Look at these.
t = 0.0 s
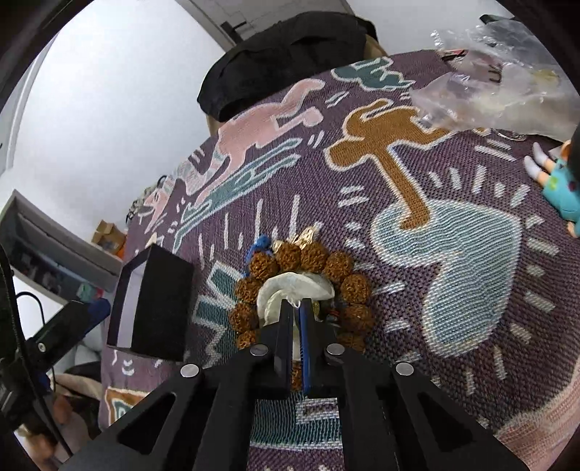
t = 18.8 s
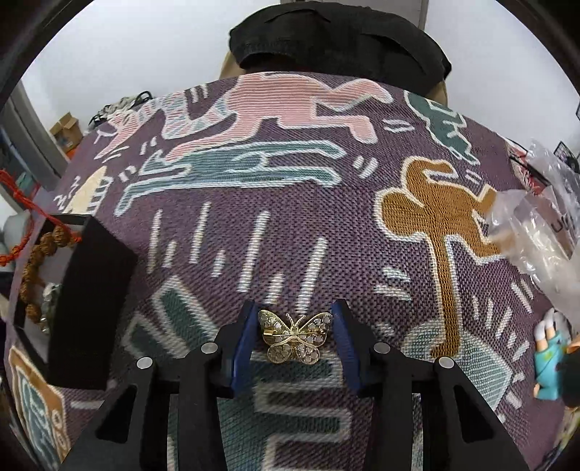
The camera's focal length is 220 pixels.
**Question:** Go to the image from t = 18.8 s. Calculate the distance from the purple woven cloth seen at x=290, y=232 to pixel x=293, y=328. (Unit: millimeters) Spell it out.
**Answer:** sixty-five millimetres

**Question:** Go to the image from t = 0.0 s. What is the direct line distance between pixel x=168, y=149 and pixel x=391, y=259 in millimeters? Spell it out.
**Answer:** one thousand eight hundred seventy millimetres

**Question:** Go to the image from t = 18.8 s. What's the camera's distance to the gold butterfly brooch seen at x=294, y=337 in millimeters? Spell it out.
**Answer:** one hundred eighteen millimetres

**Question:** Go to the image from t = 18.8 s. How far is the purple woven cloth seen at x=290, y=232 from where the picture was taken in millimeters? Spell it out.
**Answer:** one hundred fifty-three millimetres

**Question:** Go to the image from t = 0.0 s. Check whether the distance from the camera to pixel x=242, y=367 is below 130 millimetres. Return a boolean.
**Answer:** true

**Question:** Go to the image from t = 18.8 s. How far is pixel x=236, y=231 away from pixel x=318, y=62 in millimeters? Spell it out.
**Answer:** four hundred nineteen millimetres

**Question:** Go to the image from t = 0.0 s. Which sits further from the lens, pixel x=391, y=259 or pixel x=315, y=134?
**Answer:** pixel x=315, y=134

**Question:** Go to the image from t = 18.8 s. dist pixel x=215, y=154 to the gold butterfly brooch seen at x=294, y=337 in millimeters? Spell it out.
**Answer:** one hundred eighty-two millimetres

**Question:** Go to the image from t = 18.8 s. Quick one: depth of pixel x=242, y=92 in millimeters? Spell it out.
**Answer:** two hundred thirty millimetres

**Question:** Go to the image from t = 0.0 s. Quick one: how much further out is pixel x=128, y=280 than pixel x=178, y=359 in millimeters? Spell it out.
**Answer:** sixty millimetres

